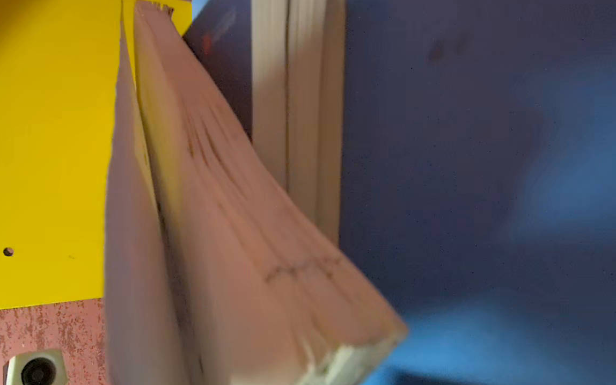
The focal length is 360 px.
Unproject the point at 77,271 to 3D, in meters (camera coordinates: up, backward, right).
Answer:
(-0.052, -0.226, -0.162)

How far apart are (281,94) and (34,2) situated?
0.724ft

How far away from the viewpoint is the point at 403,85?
95mm

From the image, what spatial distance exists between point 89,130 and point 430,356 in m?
0.24

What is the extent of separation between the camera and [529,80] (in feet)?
0.23

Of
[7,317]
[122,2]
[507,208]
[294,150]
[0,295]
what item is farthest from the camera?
[7,317]

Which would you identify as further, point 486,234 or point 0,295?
point 0,295

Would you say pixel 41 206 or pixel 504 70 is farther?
pixel 41 206

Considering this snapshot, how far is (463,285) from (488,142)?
28 mm

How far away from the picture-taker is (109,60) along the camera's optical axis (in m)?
0.24

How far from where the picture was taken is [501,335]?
7.5cm

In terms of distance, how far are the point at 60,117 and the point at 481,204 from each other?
0.25m

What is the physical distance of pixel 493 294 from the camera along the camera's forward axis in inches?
3.00

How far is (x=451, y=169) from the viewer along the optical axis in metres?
0.08

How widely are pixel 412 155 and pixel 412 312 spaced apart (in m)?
0.04

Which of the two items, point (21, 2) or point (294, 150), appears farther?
point (21, 2)

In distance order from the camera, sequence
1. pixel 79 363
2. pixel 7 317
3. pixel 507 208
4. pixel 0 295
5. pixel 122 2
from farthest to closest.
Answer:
1. pixel 79 363
2. pixel 7 317
3. pixel 122 2
4. pixel 0 295
5. pixel 507 208

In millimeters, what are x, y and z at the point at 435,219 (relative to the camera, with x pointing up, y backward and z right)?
(-6, -87, 28)

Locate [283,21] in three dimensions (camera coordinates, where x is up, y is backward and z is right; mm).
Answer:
(41, -100, -8)

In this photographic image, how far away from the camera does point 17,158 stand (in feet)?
0.68

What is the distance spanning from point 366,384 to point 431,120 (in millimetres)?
70

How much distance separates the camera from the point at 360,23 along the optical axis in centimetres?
10.8

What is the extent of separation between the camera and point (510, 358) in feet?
0.24
